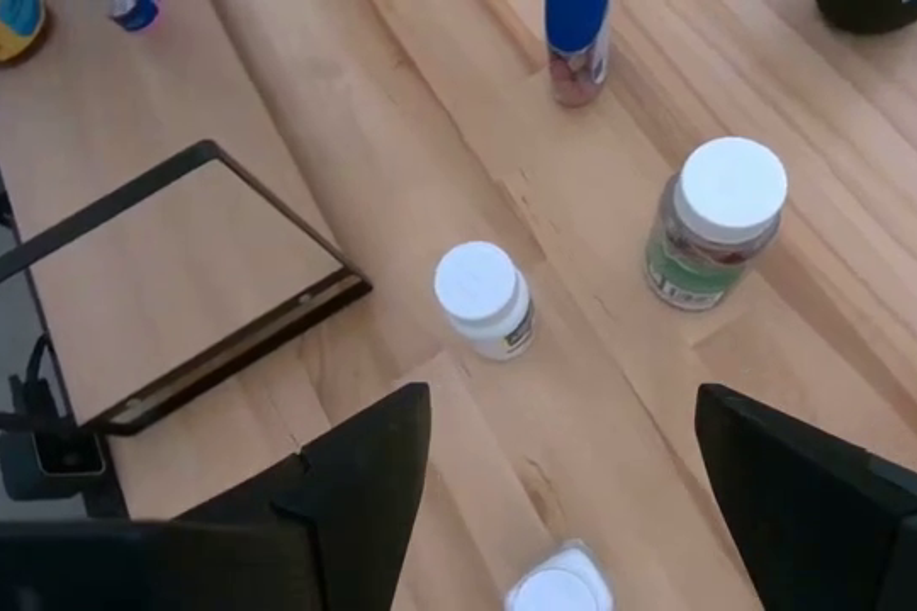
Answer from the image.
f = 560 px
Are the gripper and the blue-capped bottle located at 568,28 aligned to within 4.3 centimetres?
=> No.
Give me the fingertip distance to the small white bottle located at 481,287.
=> ~18.3 centimetres.
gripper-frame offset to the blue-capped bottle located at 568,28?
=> Right 2.1 centimetres, up 10.1 centimetres and forward 29.4 centimetres.
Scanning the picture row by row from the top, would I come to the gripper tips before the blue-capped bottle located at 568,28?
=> No.
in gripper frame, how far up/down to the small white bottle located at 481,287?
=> Down 3.3 centimetres.
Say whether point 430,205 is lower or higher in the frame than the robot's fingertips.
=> Higher.
